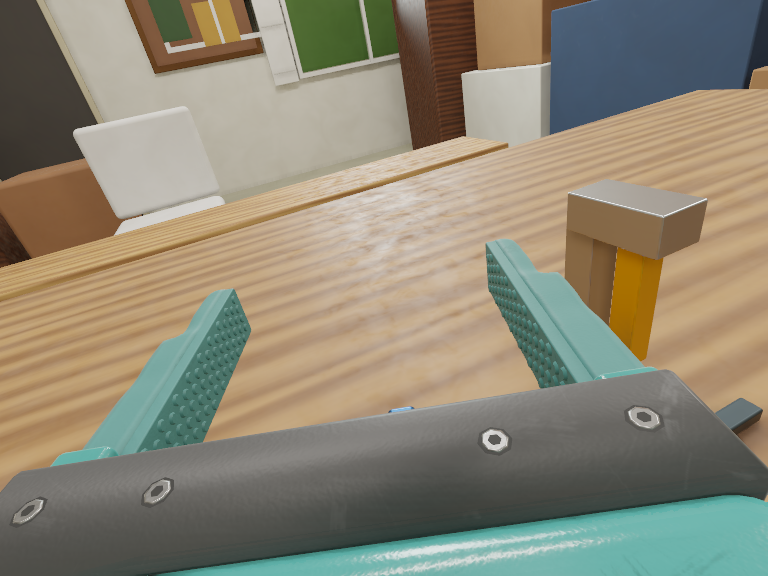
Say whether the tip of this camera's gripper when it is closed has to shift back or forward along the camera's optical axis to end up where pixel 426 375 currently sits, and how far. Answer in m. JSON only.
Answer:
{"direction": "forward", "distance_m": 0.238}

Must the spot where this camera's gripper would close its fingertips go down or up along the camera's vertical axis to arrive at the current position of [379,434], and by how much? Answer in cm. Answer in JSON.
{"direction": "down", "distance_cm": 2.3}

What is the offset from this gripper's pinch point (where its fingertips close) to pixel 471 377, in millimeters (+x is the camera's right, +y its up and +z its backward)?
(90, -84, -224)

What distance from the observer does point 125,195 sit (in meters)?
2.50

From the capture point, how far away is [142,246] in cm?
156.3

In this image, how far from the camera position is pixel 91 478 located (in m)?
0.07

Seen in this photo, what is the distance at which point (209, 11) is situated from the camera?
4366mm

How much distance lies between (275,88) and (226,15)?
2.795 feet

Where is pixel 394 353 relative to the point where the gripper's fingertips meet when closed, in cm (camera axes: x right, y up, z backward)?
(1.9, -7.0, -27.6)

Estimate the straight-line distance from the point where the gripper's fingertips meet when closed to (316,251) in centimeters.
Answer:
57.7

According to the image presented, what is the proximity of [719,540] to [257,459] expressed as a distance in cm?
5.8

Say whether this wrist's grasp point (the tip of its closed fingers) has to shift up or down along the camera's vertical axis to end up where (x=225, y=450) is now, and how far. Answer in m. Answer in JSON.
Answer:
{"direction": "down", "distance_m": 0.026}

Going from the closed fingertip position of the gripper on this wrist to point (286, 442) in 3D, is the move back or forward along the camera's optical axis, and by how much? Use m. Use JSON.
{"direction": "back", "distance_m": 0.088}

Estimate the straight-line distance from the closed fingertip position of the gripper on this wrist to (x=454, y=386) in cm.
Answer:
24.8

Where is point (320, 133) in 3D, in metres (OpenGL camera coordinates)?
(-0.844, 2.054, -5.360)

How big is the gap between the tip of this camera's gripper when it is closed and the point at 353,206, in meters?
0.78

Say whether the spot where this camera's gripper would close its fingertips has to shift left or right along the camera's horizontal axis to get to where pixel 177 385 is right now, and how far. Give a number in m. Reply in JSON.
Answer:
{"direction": "left", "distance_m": 0.046}

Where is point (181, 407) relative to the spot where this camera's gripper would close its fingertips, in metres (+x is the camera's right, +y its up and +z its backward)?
(-0.045, -0.031, 0.047)

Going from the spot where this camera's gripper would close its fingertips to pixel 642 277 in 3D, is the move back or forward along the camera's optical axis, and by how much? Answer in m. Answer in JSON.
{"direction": "forward", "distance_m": 0.034}

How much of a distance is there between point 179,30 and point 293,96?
133.8 centimetres
